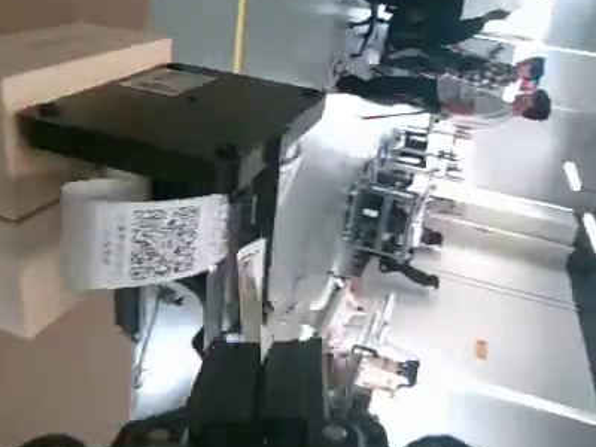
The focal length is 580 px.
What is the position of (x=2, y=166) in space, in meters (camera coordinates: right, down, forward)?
(-0.190, -0.037, 0.370)

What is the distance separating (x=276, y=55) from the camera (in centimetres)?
303.9

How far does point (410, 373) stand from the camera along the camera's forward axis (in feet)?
16.79

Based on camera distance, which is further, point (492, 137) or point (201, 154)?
point (492, 137)

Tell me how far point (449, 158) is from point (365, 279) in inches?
68.16

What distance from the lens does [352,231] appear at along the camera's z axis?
635.7cm

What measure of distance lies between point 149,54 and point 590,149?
22.261 feet

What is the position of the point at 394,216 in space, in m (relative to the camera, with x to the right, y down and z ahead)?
(1.075, -0.082, 6.443)

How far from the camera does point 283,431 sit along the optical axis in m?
0.11

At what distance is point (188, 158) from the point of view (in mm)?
330

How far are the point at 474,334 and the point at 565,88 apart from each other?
2.87m

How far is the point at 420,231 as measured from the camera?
22.440 ft

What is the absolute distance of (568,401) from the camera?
5.41m

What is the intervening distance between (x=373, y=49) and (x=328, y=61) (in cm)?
79.8

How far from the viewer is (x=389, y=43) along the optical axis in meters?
4.44

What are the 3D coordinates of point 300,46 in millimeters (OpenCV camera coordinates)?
(15, -1054, 3376)

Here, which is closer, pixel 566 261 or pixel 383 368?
pixel 383 368

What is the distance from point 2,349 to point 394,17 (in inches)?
166.15

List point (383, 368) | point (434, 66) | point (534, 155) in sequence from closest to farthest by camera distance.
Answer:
point (434, 66)
point (383, 368)
point (534, 155)

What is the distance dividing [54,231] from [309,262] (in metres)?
4.64

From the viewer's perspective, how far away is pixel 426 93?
437.4 centimetres

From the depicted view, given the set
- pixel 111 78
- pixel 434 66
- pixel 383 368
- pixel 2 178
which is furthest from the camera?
pixel 383 368

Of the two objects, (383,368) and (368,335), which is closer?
(383,368)
